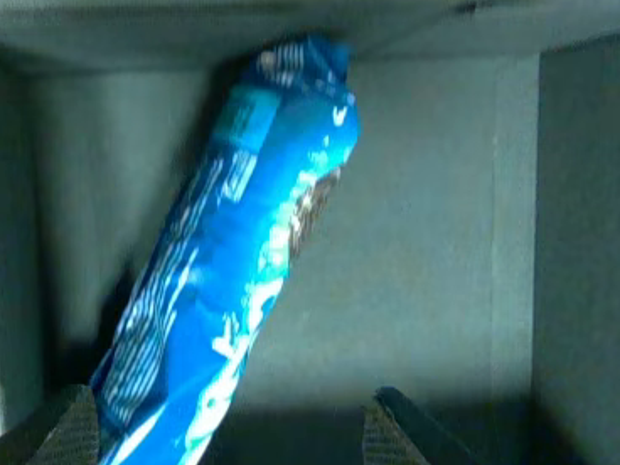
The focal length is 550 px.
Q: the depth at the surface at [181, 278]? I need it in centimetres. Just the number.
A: 15.8
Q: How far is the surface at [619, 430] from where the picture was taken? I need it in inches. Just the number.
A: 8.3
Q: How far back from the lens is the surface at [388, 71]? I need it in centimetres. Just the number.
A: 20.9
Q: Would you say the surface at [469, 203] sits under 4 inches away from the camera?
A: no
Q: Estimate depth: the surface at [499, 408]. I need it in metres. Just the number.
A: 0.249
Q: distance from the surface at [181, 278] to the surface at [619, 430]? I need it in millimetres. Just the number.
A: 164
